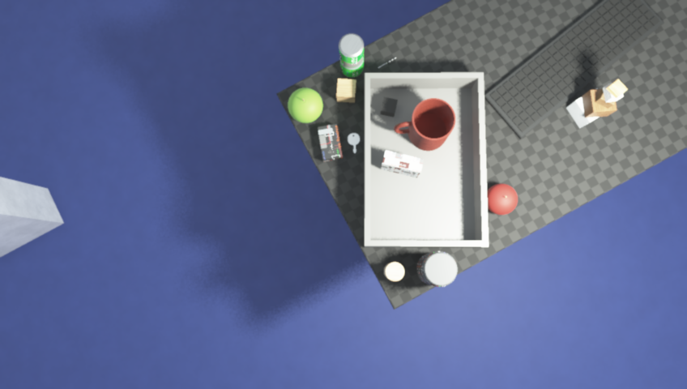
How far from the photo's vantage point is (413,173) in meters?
1.212

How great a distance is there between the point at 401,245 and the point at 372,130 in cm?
28.3

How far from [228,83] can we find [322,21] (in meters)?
0.413

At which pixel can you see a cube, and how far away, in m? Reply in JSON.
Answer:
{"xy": [595, 107], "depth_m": 1.156}

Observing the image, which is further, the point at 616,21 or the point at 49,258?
the point at 49,258

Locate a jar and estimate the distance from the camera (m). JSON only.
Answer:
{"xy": [437, 268], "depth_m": 1.103}

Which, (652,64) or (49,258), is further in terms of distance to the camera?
(49,258)

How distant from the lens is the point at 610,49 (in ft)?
4.148

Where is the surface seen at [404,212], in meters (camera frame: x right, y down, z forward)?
(0.138, 0.041, 1.242)

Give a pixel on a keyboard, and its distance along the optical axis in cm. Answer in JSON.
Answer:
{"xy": [571, 62], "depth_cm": 126.1}

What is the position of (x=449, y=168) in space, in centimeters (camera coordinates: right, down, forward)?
(24.1, -5.8, 125.2)

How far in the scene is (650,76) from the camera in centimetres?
126.8

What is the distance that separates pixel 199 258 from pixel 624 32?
144.5cm

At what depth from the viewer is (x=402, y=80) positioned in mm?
1224

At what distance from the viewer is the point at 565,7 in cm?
129.6

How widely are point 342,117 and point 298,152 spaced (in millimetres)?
690

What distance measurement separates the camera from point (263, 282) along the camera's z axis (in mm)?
1895

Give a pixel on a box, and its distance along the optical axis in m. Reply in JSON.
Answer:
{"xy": [330, 143], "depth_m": 1.247}

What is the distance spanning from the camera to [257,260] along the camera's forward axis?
6.250 feet

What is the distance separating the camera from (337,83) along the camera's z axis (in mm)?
1290

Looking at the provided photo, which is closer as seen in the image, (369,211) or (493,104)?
(369,211)
